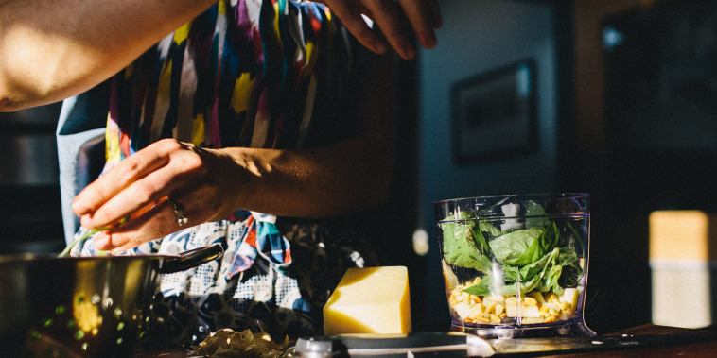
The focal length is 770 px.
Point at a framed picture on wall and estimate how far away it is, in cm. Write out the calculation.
Pixel: (495, 113)
Edges: (464, 162), (529, 59)
Span in pixels = √((529 − 464)² + (162 − 59)²) = 122 px
Real span ≈ 54.6 cm
Distance from the camera = focal length × real span / span in pixels = 770 × 54.6 / 122 = 344.6 cm
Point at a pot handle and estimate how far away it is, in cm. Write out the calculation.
Pixel: (191, 259)
Edges: (159, 268), (223, 248)
Span in pixels = √((223 − 159)² + (268 − 248)²) = 67 px
Real span ≈ 5.9 cm
Distance from the camera = focal length × real span / span in pixels = 770 × 5.9 / 67 = 67.8 cm
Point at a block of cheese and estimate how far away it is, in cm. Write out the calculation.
Pixel: (370, 302)
Edges: (323, 317), (408, 290)
Span in pixels = √((408 − 323)² + (317 − 290)²) = 89 px
Real span ≈ 8.6 cm
Distance from the camera = focal length × real span / span in pixels = 770 × 8.6 / 89 = 74.4 cm
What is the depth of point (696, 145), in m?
2.532
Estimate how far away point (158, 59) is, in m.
0.975
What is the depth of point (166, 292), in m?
0.919
